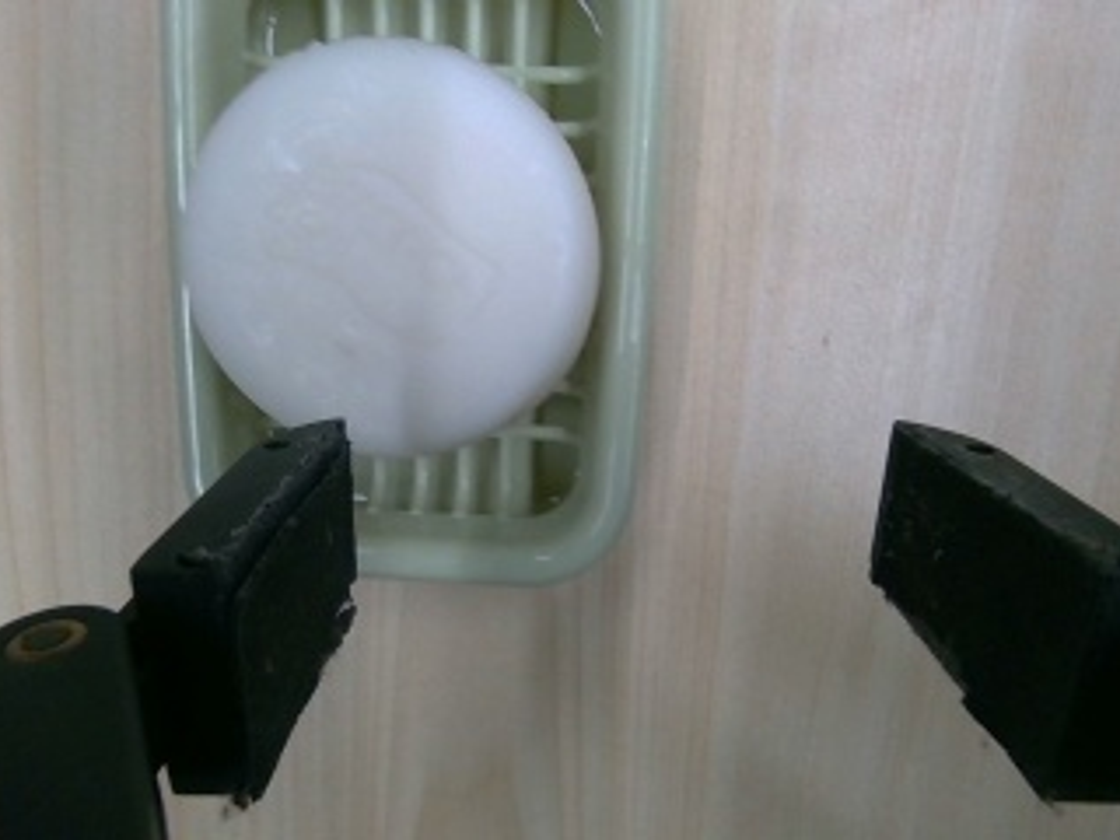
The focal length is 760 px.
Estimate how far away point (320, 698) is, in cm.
18.6
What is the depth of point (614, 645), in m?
0.18
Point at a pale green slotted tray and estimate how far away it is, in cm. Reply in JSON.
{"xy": [502, 512], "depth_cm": 15.6}
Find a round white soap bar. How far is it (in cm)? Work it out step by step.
Location: (393, 257)
Edge pixels: (183, 246), (596, 246)
Size in the image = 596 - 183 = 413 px
True size ≈ 6.2 cm
Depth = focal length * true size / size in the image = 760 * 6.2 / 413 = 11.4 cm
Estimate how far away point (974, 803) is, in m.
0.19
